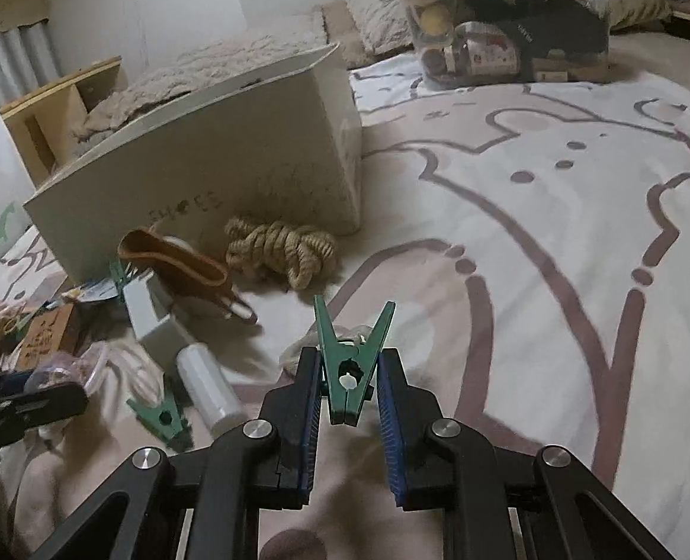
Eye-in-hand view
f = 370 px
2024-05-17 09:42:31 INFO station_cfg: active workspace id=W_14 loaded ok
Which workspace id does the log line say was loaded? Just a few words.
workspace W_14
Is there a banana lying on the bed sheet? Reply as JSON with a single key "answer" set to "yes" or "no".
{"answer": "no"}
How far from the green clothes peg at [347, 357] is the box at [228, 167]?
Approx. 6 inches.
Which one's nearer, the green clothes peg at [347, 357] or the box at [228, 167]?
The green clothes peg.
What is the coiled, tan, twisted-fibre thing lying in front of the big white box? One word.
rope
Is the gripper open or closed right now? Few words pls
partly open, around a peg
